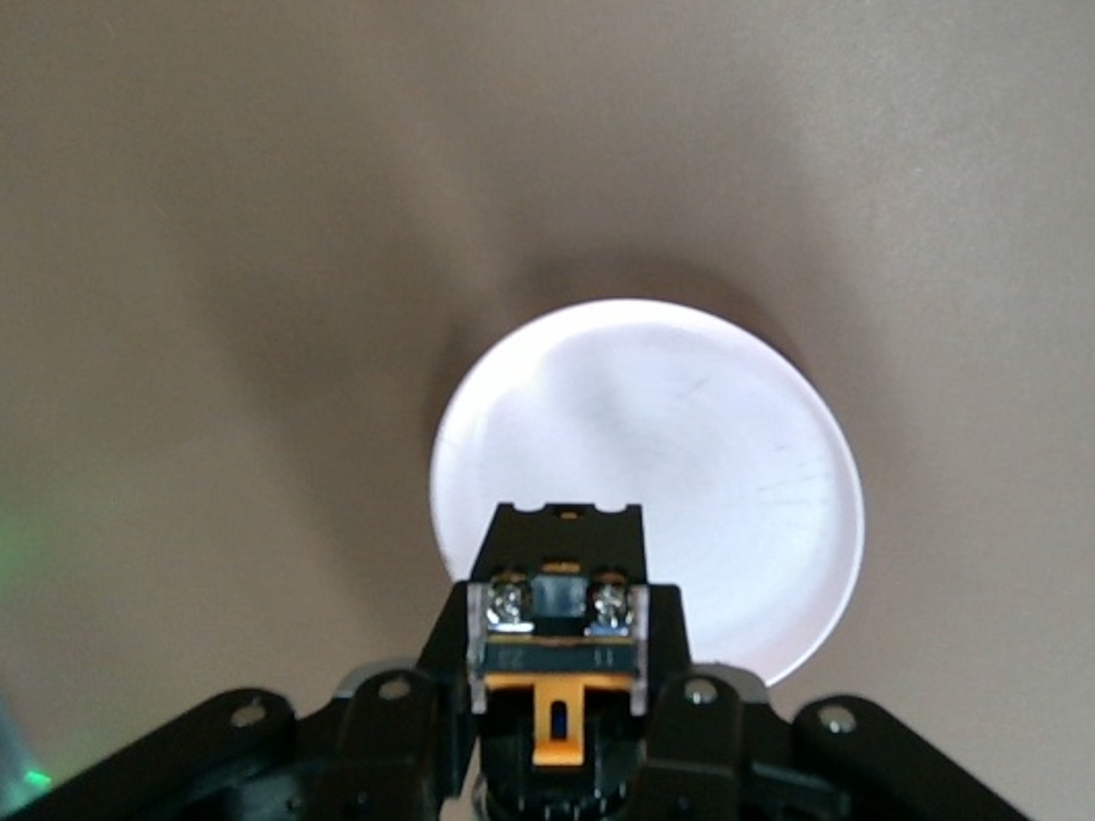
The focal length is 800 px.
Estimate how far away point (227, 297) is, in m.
0.380
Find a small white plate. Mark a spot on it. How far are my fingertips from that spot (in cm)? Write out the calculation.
Where the fingertips would meet: pixel (572, 633), depth ≈ 16.4 cm
Small white plate: pixel (616, 402), depth ≈ 34.4 cm
Ahead = object depth − fingertip depth = 34.4 − 16.4 = 18.0 cm
Right of the fingertips ≈ 0.7 cm
Down from the fingertips ≈ -3.4 cm
Straight-line distance = √(ahead² + right² + down²) = √(18.0² + 0.7² + (-3.4)²) = 18.3 cm
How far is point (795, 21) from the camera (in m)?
0.300
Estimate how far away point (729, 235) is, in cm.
32.2
